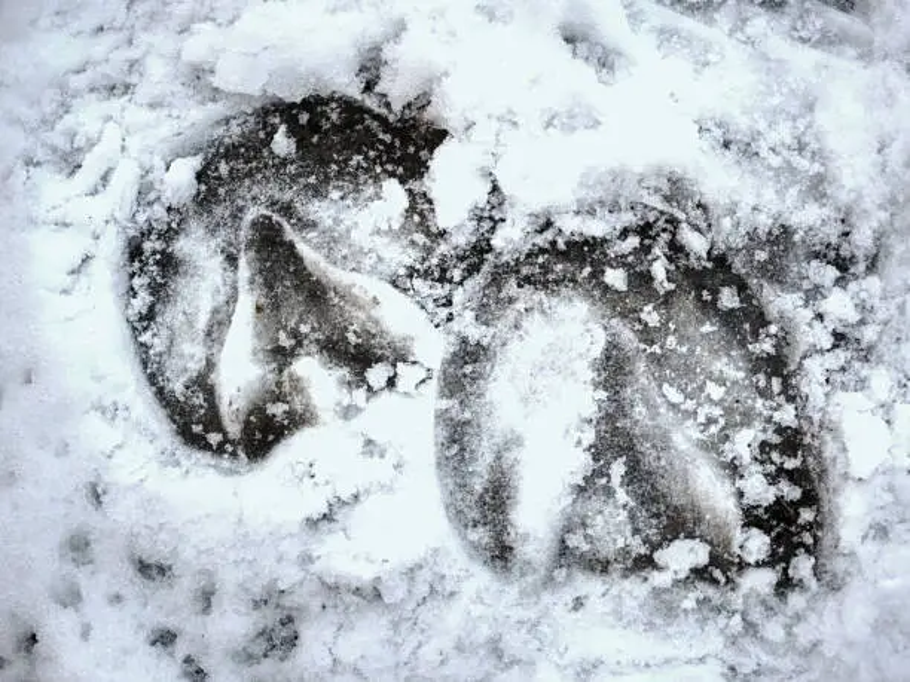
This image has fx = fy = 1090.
Along whichever side is longest, how long is the small snow chunk seen at x=861, y=434?
=> 3 cm
